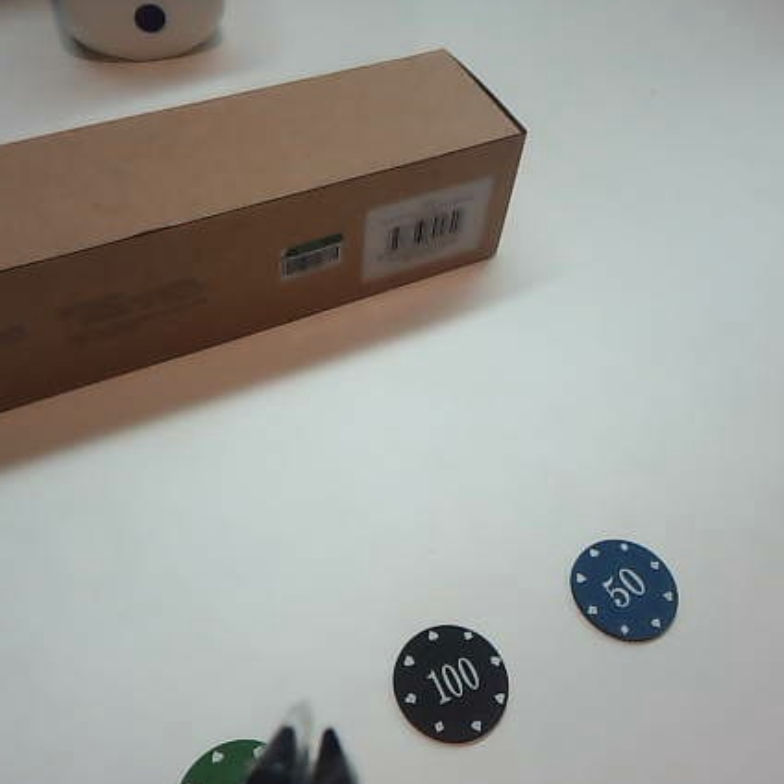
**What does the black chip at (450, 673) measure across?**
Approximately 3.8 cm

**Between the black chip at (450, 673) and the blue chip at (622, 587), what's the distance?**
Approximately 7.3 cm

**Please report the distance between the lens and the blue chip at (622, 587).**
Approximately 30.5 cm

